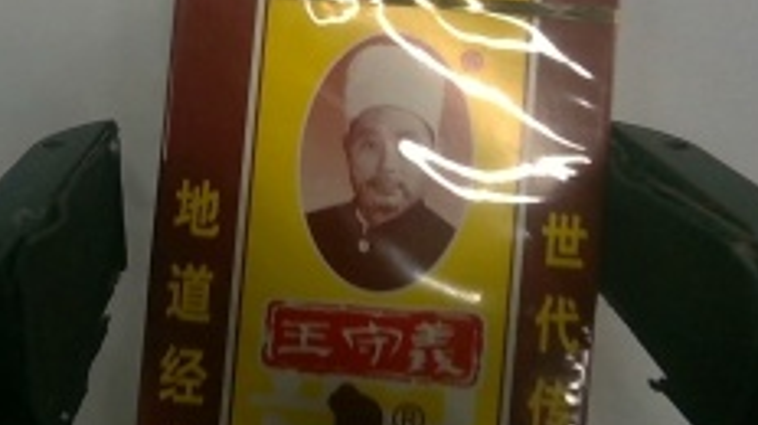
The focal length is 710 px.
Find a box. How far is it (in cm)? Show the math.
Location: (377, 207)
Endpoints: (156, 228), (596, 264)
Span in pixels = sqrt((596 - 156)^2 + (264 - 228)^2) = 441 px
Physical span ≈ 5.4 cm
Distance = focal length * physical span / span in pixels = 710 * 5.4 / 441 = 8.7 cm
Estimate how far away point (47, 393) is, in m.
0.070
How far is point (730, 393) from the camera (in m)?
0.066
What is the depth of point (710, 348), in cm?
6.8
